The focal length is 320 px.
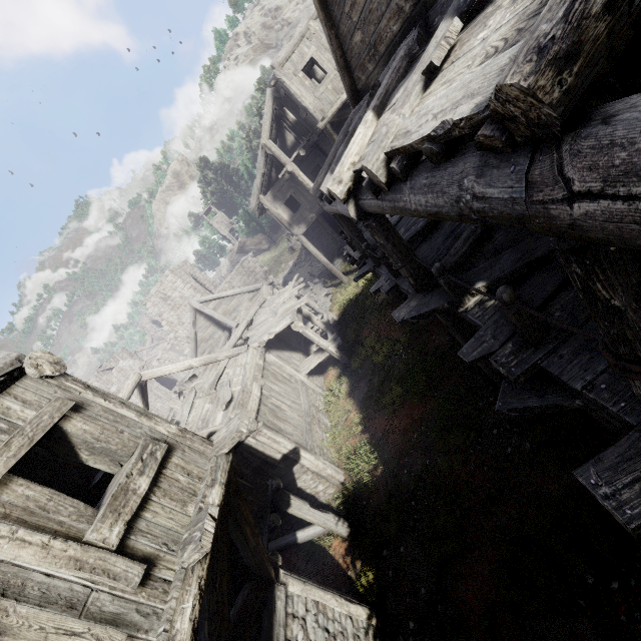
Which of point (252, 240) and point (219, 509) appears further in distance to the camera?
point (252, 240)

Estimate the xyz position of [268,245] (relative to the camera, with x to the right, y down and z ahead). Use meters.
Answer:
(-9.57, -13.85, 59.47)

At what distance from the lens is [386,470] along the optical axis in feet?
31.2

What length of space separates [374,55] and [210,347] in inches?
852

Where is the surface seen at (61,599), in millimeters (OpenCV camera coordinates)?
(-2144, 2310, 2654)

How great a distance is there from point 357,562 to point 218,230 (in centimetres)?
6725

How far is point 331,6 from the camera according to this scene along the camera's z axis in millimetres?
6164

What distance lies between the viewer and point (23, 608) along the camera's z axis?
2465 millimetres

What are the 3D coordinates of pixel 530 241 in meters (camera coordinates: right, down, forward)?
(2.96, -1.11, 4.52)

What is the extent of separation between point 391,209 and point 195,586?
4733 millimetres

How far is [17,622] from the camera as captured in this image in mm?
2398

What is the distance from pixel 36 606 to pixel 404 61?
24.6 ft

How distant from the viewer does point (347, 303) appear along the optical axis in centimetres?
1953

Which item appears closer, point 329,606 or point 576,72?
point 576,72

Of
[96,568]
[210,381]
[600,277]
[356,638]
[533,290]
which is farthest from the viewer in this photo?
[210,381]

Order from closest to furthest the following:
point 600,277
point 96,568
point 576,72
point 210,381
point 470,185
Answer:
1. point 576,72
2. point 600,277
3. point 470,185
4. point 96,568
5. point 210,381

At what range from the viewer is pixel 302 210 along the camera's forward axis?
2030 cm

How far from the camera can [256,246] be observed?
59.6m

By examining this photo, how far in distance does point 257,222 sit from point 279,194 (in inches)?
1186

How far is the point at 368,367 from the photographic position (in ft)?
45.4

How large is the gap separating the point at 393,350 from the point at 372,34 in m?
9.44

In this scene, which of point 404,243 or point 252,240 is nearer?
point 404,243

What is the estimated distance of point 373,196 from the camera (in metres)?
4.26
